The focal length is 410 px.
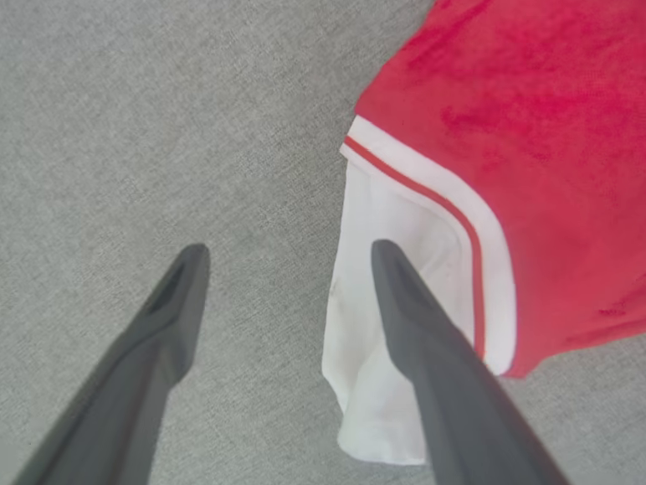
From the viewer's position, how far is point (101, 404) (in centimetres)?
6.3

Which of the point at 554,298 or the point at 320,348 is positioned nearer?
the point at 554,298

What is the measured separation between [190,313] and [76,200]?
15.7cm

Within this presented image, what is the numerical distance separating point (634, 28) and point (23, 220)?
0.304m

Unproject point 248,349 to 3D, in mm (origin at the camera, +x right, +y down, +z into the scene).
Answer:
(-37, 52, 200)

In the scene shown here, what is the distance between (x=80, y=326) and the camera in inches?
8.35

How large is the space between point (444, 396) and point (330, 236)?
0.402 feet

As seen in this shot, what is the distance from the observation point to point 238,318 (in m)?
0.199

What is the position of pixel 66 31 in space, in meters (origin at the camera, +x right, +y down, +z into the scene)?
(-0.133, -0.109, 0.197)

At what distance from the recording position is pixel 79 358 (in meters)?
0.215

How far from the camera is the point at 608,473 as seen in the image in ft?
0.654

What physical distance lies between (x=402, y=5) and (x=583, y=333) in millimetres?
162

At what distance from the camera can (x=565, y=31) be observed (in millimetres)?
165

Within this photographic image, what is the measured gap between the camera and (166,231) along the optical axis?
0.649 ft

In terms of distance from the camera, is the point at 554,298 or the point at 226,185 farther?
the point at 226,185

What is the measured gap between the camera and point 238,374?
0.203 m

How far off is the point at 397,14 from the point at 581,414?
200mm

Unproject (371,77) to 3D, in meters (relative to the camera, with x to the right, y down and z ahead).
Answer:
(0.021, -0.073, 0.177)

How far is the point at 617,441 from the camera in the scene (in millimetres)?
195

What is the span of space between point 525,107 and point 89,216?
0.695ft

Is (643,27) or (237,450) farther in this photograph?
(237,450)
